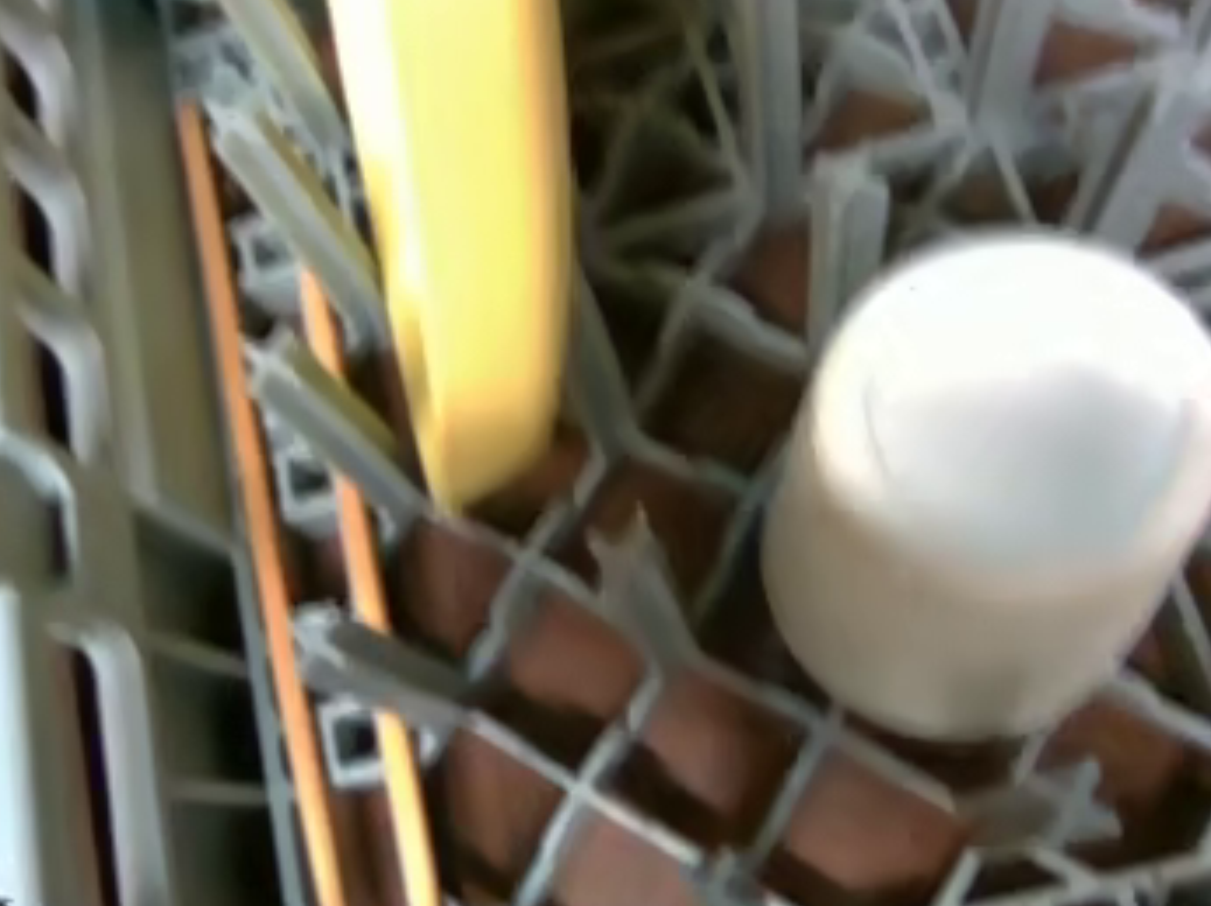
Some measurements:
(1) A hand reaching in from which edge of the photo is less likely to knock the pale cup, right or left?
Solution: Left
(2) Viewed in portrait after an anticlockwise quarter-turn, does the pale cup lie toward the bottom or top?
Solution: Top
